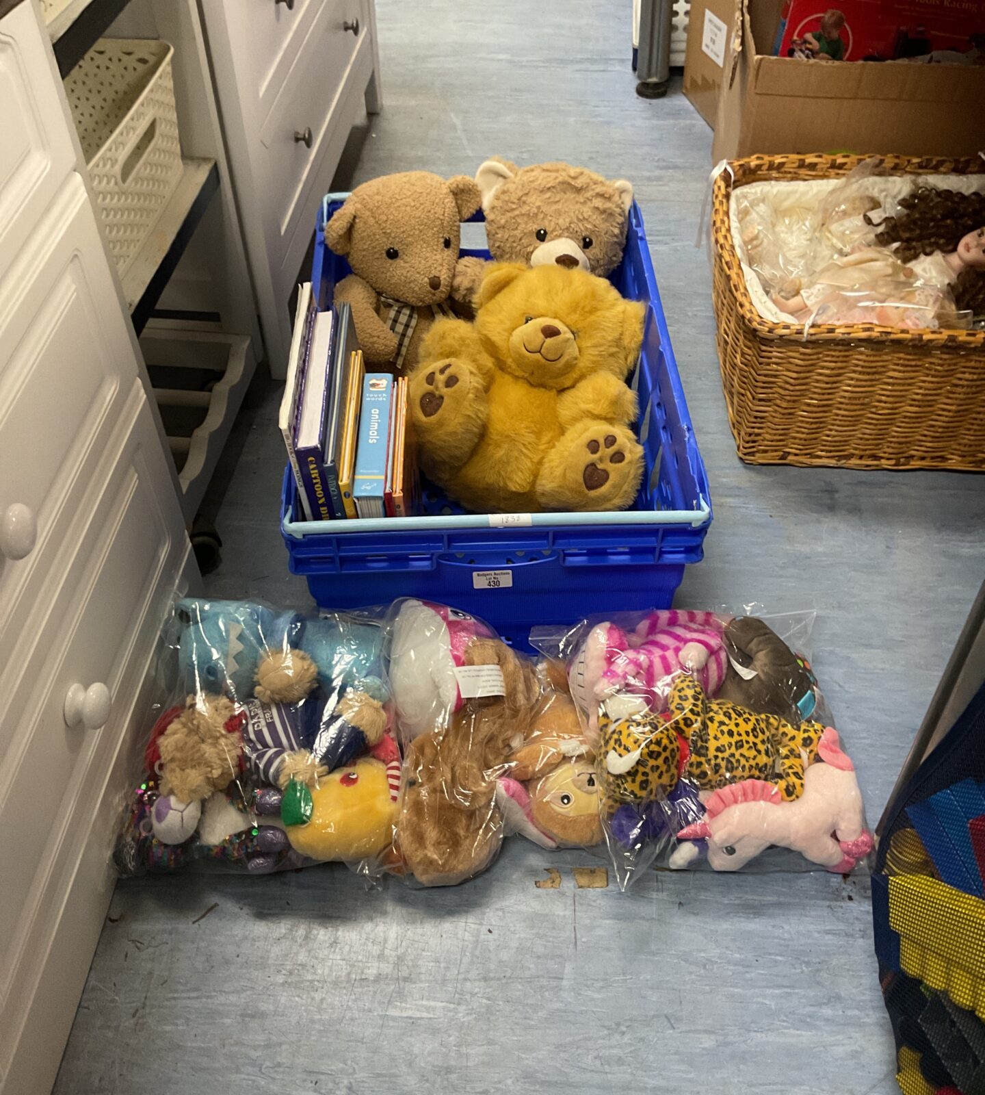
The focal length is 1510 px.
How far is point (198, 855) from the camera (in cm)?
137.4
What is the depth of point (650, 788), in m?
1.35
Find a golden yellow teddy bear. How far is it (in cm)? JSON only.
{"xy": [532, 394], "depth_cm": 154.7}
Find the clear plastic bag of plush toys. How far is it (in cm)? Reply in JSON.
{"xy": [711, 744], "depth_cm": 138.6}
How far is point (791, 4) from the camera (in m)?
1.87
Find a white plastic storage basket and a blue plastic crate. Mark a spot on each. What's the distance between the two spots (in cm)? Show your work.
White plastic storage basket: pixel (128, 135), depth ~ 143.4 cm
Blue plastic crate: pixel (528, 540), depth ~ 140.9 cm
Gap in the image plane ~ 53.9 cm
Depth gap = 143.4 - 140.9 = 2.5 cm
Straight-line distance = sqrt(gap in the image plane**2 + depth gap**2) = sqrt(53.9**2 + 2.5**2) = 54.0 cm
